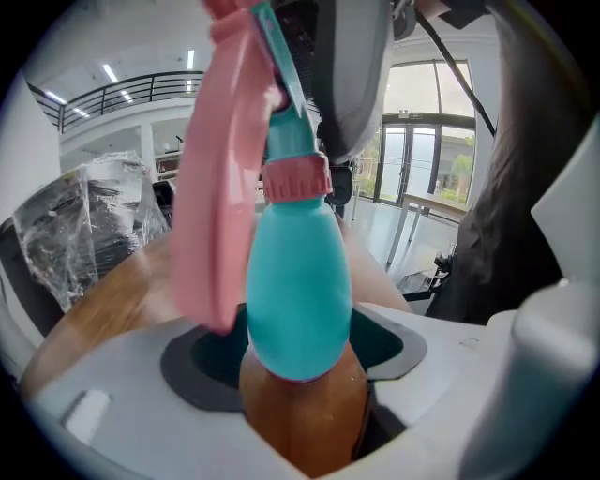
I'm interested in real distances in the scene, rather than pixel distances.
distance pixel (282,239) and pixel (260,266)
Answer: 2.3 centimetres.
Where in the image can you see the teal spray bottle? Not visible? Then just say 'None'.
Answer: (298,291)
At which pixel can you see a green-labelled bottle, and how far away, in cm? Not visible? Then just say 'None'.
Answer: None
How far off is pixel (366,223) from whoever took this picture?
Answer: 236.7 centimetres.
